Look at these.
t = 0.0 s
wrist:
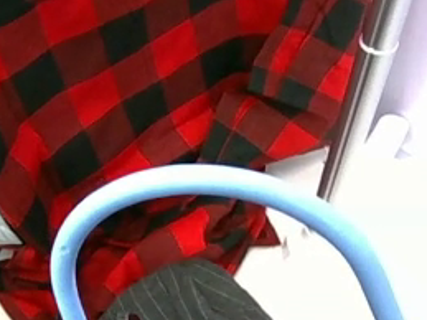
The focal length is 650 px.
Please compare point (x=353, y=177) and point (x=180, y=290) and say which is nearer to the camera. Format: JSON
{"estimate": "point (x=180, y=290)"}
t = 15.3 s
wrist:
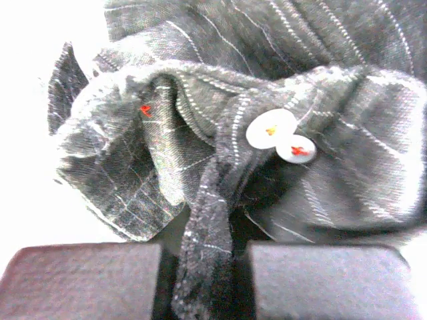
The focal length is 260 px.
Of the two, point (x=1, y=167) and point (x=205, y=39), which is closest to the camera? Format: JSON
{"estimate": "point (x=205, y=39)"}
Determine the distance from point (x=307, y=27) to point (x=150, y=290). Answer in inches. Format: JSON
{"estimate_in": 4.4}
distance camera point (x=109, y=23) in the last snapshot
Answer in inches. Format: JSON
{"estimate_in": 4.6}
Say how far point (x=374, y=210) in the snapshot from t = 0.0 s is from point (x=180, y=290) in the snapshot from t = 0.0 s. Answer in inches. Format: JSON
{"estimate_in": 11.4}
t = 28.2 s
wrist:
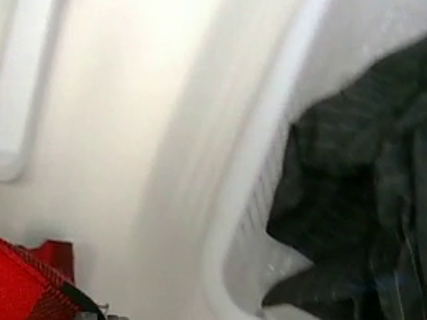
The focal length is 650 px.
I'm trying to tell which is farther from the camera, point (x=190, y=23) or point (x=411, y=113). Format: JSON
{"estimate": "point (x=190, y=23)"}
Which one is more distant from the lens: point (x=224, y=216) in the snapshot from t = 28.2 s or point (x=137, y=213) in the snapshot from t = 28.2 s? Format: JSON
{"estimate": "point (x=137, y=213) in the snapshot from t = 28.2 s"}
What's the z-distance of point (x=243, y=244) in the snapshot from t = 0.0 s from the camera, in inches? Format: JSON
{"estimate_in": 24.0}
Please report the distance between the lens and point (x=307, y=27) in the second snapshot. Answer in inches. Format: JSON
{"estimate_in": 4.2}
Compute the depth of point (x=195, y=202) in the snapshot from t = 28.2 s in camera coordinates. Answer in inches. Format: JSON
{"estimate_in": 18.7}
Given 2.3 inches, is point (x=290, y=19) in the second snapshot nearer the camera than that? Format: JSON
{"estimate": false}
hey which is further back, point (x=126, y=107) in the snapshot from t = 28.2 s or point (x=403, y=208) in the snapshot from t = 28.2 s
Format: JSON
{"estimate": "point (x=126, y=107) in the snapshot from t = 28.2 s"}
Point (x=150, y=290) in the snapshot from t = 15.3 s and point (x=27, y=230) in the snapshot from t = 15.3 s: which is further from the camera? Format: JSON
{"estimate": "point (x=27, y=230) in the snapshot from t = 15.3 s"}
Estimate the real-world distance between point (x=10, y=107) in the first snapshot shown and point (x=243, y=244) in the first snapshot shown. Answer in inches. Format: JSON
{"estimate_in": 10.0}
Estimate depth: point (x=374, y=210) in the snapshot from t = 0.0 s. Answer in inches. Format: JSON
{"estimate_in": 26.9}
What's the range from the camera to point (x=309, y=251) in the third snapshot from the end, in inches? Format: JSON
{"estimate_in": 24.0}
